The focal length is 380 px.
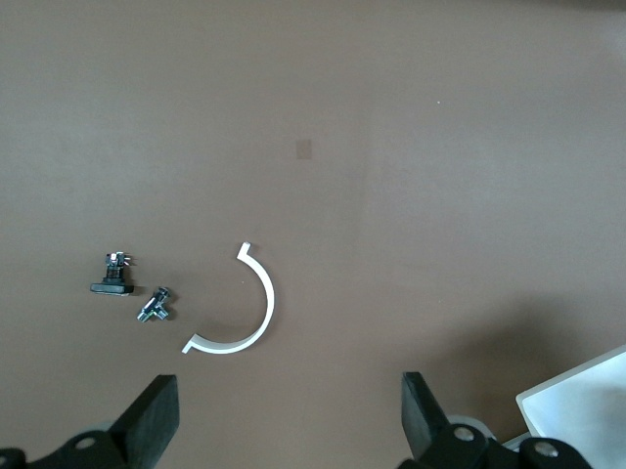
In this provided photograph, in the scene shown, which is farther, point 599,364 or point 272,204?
point 272,204

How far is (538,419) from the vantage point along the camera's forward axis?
0.398m

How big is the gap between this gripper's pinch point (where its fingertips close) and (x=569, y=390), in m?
0.373

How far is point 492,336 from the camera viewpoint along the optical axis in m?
0.594

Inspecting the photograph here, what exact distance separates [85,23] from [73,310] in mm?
433

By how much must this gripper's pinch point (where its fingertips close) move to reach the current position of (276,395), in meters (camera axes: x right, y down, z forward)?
(-0.053, 0.187, 0.436)

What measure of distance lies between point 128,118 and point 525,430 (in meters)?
0.792

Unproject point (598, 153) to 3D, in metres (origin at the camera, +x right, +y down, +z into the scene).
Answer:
(0.430, -0.130, 0.572)

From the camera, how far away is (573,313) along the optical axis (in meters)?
0.591

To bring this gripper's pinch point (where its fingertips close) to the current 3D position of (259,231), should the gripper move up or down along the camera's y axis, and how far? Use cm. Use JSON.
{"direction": "up", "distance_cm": 7.4}

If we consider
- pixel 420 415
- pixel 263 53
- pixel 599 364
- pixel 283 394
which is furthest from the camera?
pixel 283 394

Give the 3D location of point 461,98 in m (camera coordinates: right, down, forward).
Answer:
(0.218, -0.211, 0.566)

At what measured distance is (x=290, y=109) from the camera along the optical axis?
1.857 feet

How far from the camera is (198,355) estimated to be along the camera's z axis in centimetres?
59.4

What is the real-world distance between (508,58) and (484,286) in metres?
0.347

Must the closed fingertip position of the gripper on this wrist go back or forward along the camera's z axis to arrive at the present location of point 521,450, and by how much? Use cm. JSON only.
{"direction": "back", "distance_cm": 6.7}

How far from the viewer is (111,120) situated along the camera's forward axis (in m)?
0.567

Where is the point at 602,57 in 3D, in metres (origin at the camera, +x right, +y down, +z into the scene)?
(0.426, -0.271, 0.561)

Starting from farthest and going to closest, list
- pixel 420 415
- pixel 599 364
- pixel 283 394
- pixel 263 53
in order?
pixel 283 394
pixel 263 53
pixel 599 364
pixel 420 415

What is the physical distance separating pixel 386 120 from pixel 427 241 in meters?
0.194

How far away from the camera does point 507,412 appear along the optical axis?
0.604 meters

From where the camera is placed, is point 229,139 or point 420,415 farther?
point 229,139

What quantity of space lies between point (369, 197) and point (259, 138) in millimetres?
188

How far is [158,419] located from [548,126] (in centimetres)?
64.1

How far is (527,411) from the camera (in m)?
0.401

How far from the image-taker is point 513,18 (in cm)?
55.7
